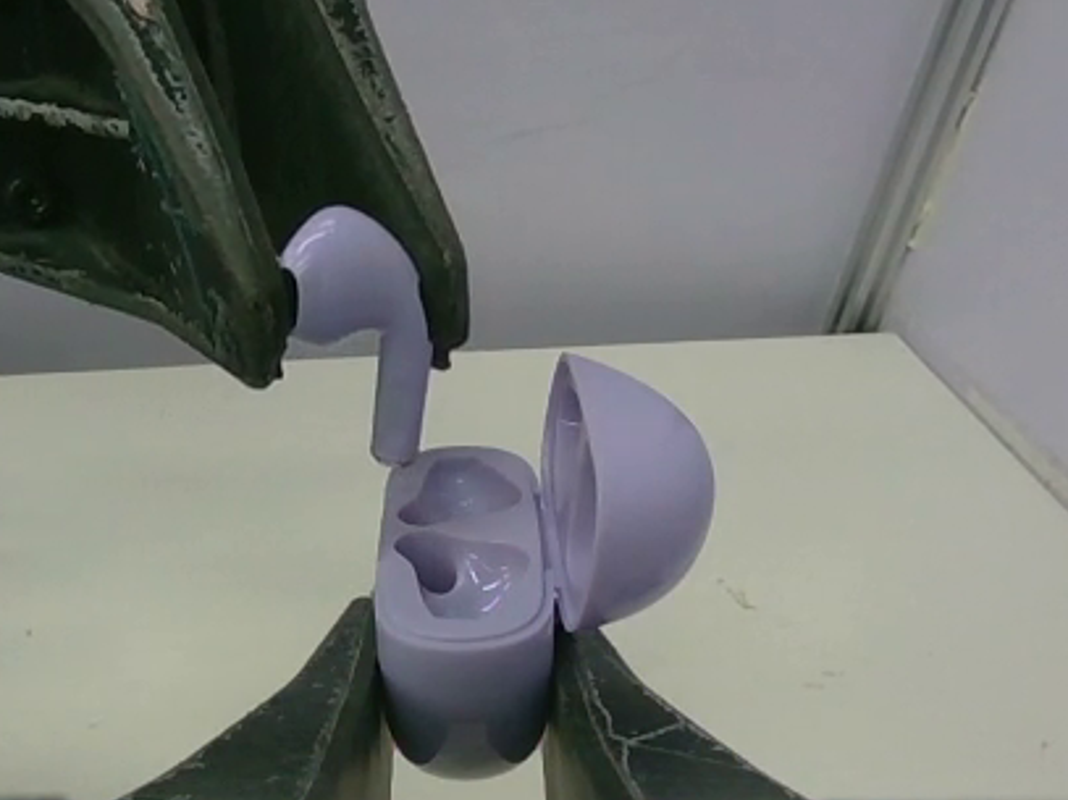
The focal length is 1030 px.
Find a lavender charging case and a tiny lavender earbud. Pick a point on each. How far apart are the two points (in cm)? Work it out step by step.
Lavender charging case: at (499, 557), depth ≈ 12.2 cm
Tiny lavender earbud: at (360, 287), depth ≈ 11.4 cm
Difference in the image plane ≈ 3.4 cm
Depth difference = 12.2 - 11.4 = 0.8 cm
Total distance = √(difference in the image plane² + depth difference²) = √(3.4² + 0.8²) = 3.5 cm
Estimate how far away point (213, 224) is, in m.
0.110
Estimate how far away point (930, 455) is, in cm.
71.8
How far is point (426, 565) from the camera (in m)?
0.125
